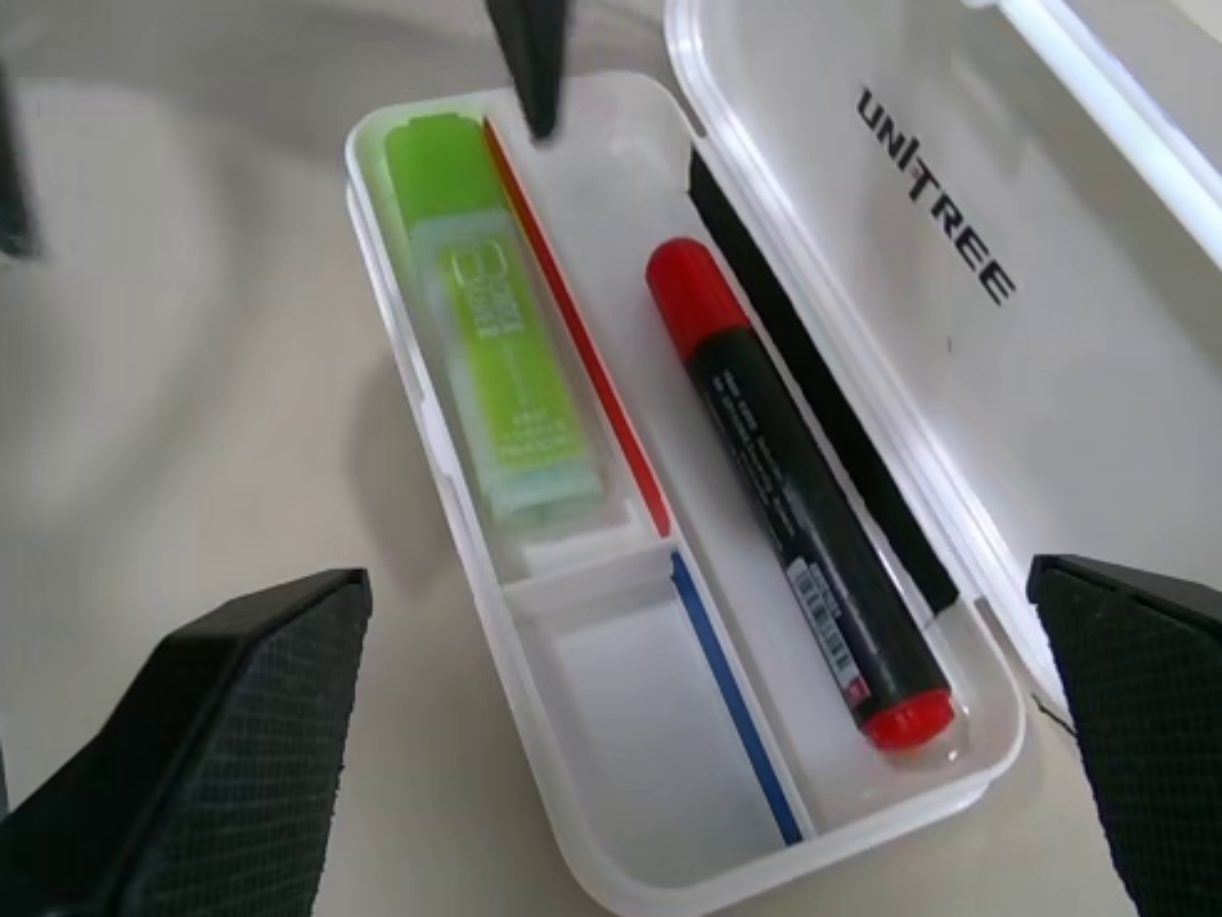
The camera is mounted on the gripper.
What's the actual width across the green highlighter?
2.2 centimeters.
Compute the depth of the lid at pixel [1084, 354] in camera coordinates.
14.9 centimeters.
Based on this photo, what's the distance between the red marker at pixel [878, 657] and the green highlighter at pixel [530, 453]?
7.9 centimeters.
